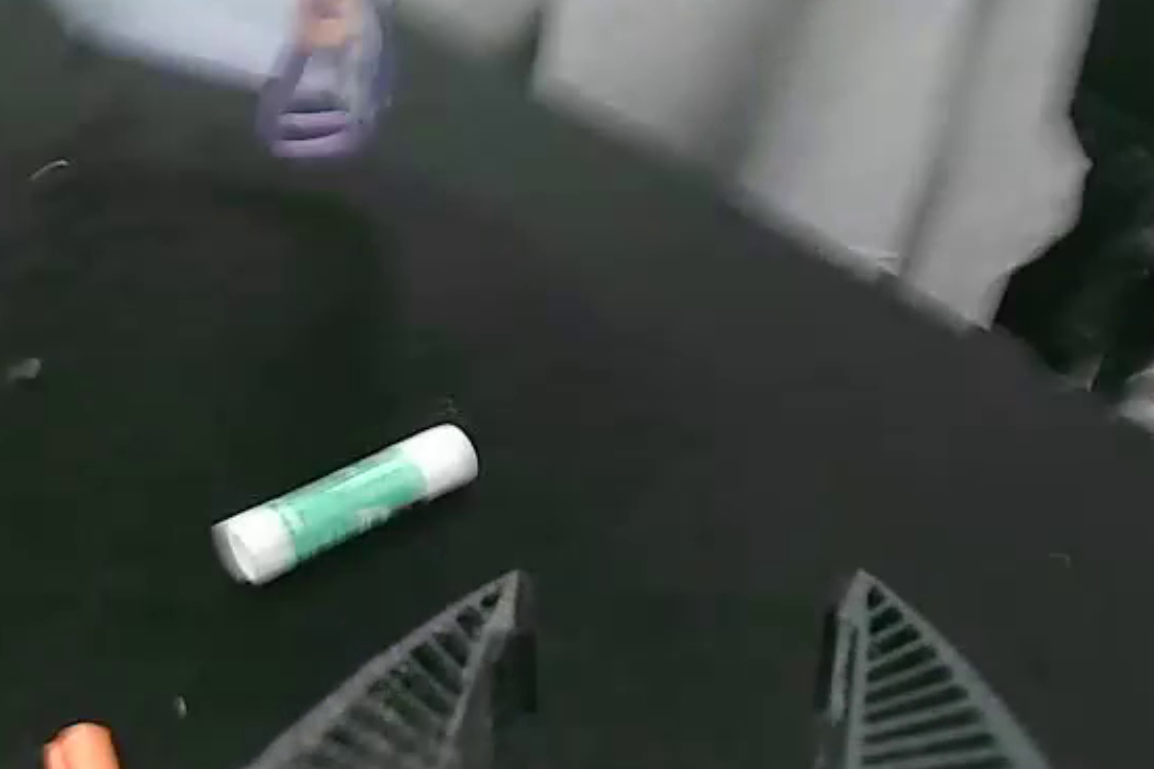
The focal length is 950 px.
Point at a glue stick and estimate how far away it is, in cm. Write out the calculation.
Location: (346, 501)
Edges: (222, 561), (474, 448)
Size in pixels = sqrt((474 - 222)**2 + (561 - 448)**2) = 276 px
Actual size ~ 8.6 cm
Distance = focal length * actual size / size in pixels = 950 * 8.6 / 276 = 29.6 cm
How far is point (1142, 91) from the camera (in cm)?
130.1
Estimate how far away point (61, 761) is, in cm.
23.9
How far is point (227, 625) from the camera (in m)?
0.28
